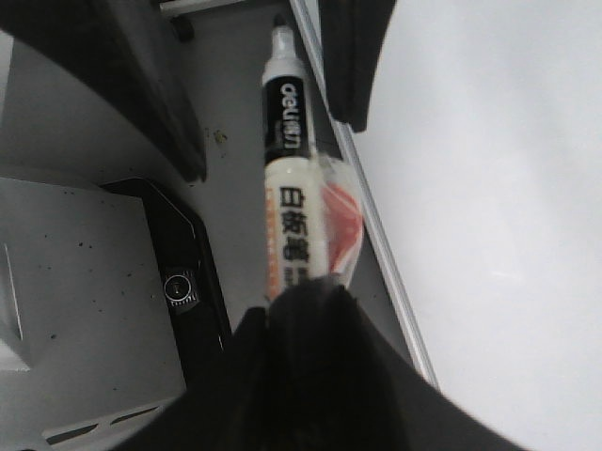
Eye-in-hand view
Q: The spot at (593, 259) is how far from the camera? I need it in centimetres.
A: 29.4
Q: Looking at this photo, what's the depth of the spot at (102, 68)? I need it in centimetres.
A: 11.3
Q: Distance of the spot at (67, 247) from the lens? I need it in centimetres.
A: 63.2
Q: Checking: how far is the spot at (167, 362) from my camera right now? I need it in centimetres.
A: 80.6
